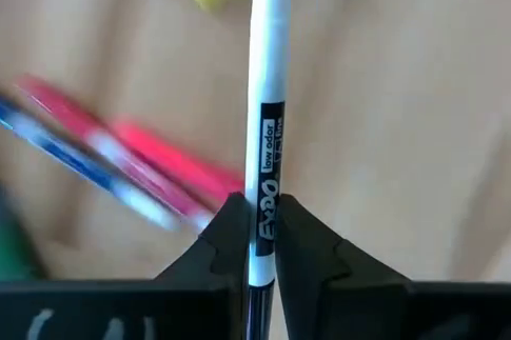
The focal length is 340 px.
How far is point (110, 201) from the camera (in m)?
0.183
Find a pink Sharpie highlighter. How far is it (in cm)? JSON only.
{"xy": [76, 119], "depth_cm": 17.2}
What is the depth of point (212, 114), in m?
0.171
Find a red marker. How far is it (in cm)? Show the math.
Location: (209, 178)
Edges: (169, 174), (181, 151)
Size in the image = sqrt((181 - 169)^2 + (174 - 151)^2) = 26 px
Actual size: about 1.3 cm
Depth = focal length * actual size / size in the image = 340 * 1.3 / 26 = 17.0 cm
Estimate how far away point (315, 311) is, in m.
0.063
